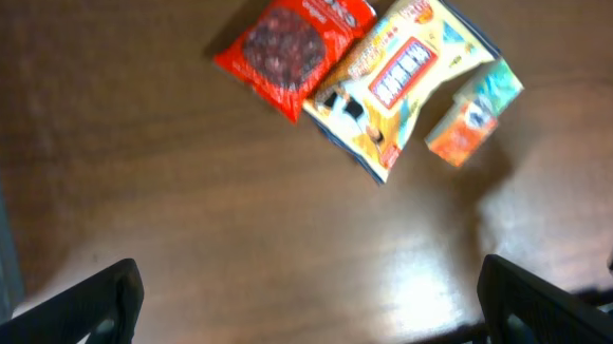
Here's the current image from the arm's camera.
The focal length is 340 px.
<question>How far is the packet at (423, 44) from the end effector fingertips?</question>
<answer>around 36.3 centimetres</answer>
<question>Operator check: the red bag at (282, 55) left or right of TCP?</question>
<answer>left</answer>
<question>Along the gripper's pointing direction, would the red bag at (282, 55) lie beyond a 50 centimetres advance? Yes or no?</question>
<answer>no</answer>
